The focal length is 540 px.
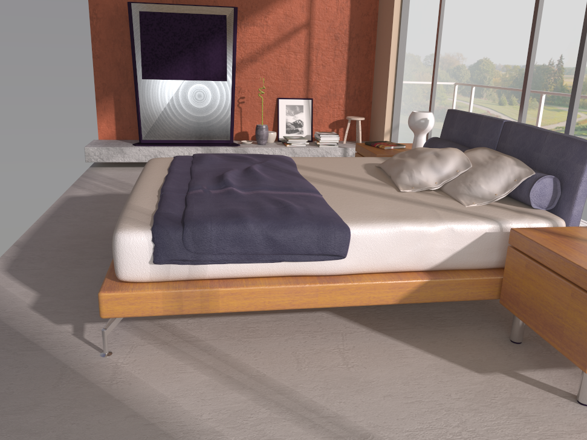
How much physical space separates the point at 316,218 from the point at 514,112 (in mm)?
21260

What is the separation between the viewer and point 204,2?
640 cm

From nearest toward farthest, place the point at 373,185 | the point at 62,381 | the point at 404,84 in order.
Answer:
the point at 62,381 < the point at 373,185 < the point at 404,84

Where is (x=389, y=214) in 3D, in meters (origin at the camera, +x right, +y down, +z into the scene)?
(0.48, -0.03, 2.68)

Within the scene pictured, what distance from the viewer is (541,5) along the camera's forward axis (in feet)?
12.3

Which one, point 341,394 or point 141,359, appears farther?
point 141,359

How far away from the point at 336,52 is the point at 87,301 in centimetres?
497

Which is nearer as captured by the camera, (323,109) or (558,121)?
(323,109)

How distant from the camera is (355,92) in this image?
7.02 metres

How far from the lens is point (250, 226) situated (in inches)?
93.7

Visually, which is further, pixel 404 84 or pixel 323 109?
pixel 404 84

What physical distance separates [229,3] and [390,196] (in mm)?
4414

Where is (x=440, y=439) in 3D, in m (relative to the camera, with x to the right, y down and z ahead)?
(0.53, 0.79, 1.93)

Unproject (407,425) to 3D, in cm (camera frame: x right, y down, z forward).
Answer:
(43, 77, 200)

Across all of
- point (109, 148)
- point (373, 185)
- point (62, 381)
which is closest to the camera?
point (62, 381)

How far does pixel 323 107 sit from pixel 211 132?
5.13 feet

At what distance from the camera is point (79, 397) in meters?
2.10

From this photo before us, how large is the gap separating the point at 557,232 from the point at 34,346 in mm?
2459

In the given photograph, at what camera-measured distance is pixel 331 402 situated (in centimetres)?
212

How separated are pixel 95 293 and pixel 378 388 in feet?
5.56

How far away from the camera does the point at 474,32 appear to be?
2145 centimetres

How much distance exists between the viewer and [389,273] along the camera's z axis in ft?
8.58

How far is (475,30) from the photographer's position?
21433mm
